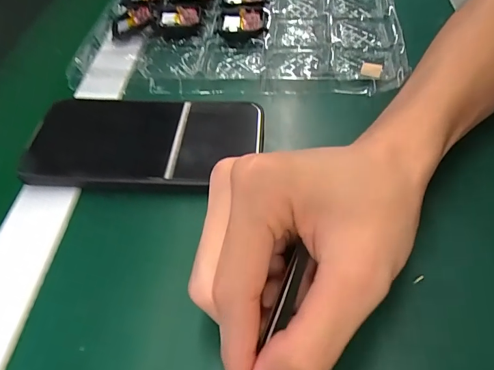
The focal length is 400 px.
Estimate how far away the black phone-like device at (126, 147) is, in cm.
27.9
